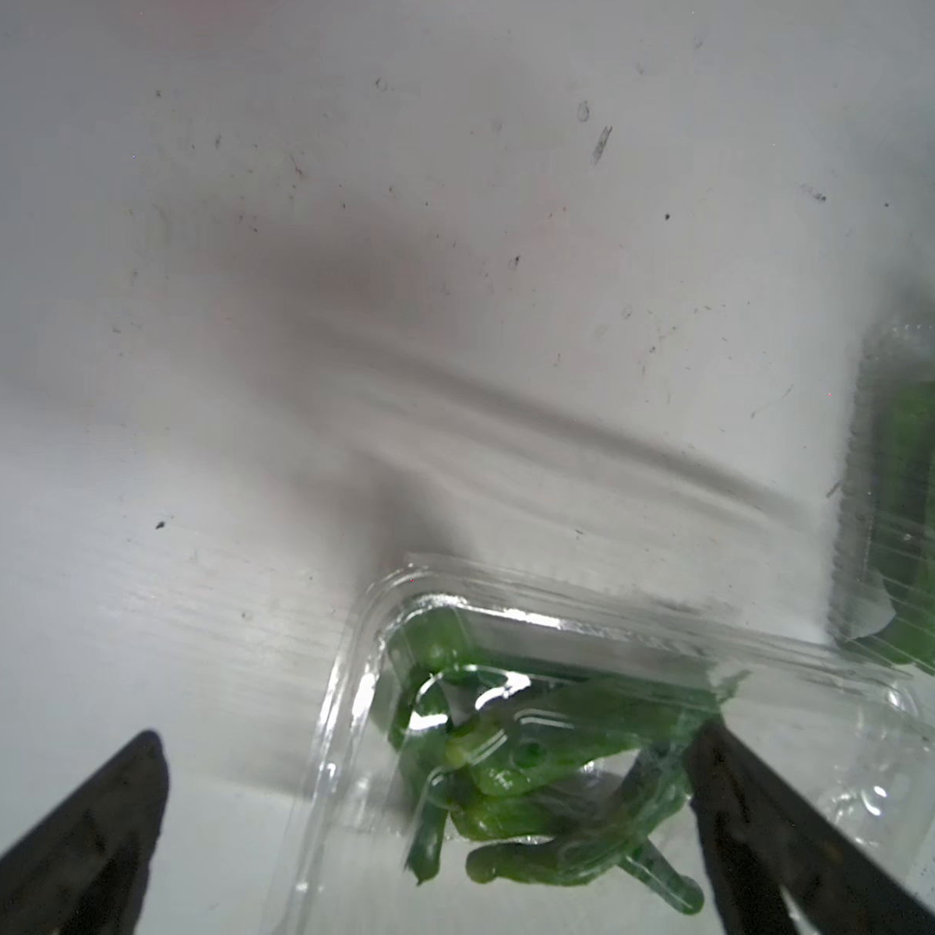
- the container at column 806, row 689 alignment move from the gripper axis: 16.6cm right / 9.5cm down
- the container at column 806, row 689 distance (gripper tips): 21.4cm
